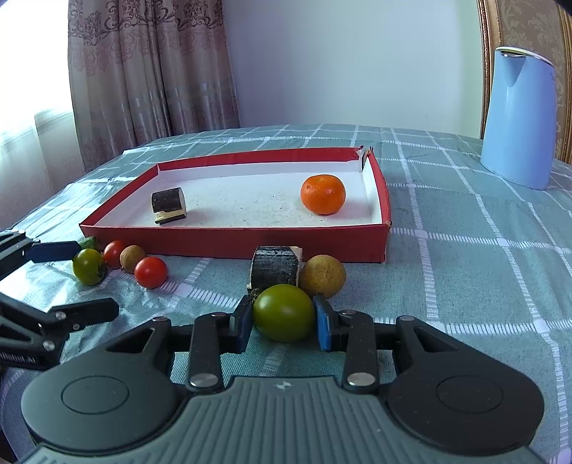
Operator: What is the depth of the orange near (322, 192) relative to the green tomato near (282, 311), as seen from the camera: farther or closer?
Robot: farther
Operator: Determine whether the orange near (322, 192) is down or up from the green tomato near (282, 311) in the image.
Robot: up
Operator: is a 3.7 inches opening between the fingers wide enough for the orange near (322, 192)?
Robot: yep
